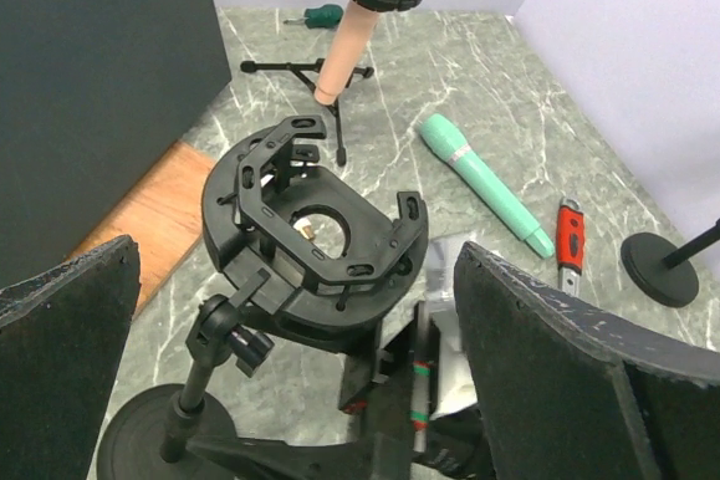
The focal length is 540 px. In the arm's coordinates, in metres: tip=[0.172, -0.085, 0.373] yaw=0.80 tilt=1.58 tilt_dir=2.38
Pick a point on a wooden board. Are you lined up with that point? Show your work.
Wooden board: pixel (156, 213)
Where the gripper would land, going straight down: below the image
Error right in the image ≈ -0.062 m
Error up in the image ≈ 0.243 m
Image right, in the arm's axes = (cos(yaw), sin(yaw)) = (cos(0.80), sin(0.80)) = (0.697, 0.717)
Image up, in the arm's axes = (-sin(yaw), cos(yaw)) = (-0.717, 0.697)
Move = error right * image right + error up * image up = -0.062 * (0.697, 0.717) + 0.243 * (-0.717, 0.697) = (-0.217, 0.125) m
New position = tip + move = (0.172, -0.085) + (-0.217, 0.125) = (-0.045, 0.040) m
Distance to move = sqrt((-0.217)^2 + 0.125^2) = 0.250 m
Lined up (within 0.02 m)? 0.250 >= 0.02, so no
